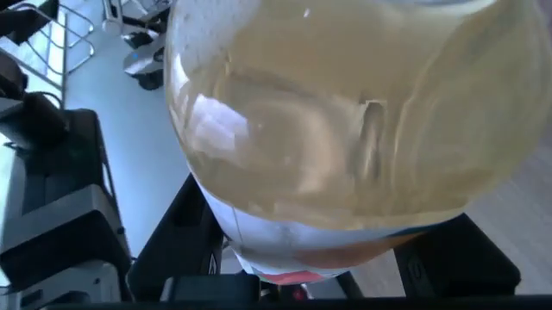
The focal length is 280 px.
From the lens, the point at (172, 244) is about 74 millimetres away.
The distance from the camera to the point at (181, 238) comes out to 76 millimetres.
The distance of the point at (172, 244) from the point at (181, 238) is about 3 millimetres.
